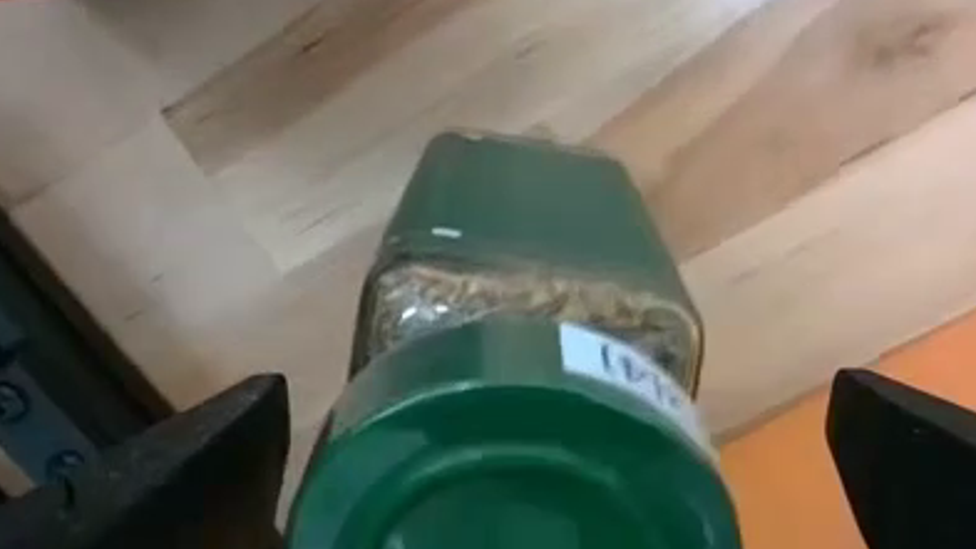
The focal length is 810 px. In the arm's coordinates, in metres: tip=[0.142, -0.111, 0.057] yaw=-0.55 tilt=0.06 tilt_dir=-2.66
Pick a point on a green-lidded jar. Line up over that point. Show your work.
Green-lidded jar: at (517, 537)
Spot straight below the gripper: (563, 403)
Error right in the image ≈ -0.006 m
Error up in the image ≈ 0.010 m (measured parallel to the ground, though from here the point appears below the landing spot)
Image right, in the arm's axes = (cos(yaw), sin(yaw)) = (cos(-0.55), sin(-0.55)) = (0.853, -0.523)
Image up, in the arm's axes = (-sin(yaw), cos(yaw)) = (0.523, 0.853)
Move = error right × image right + error up × image up = -0.006 × (0.853, -0.523) + 0.010 × (0.523, 0.853) = (0.000, 0.012) m
Goal = tip + move = (0.142, -0.111) + (0.000, 0.012) = (0.142, -0.099) m
Distance to move = √(0.000² + 0.012²) = 0.012 m
Lined up before moving (within 0.02 m)? 0.012 < 0.02, so yes
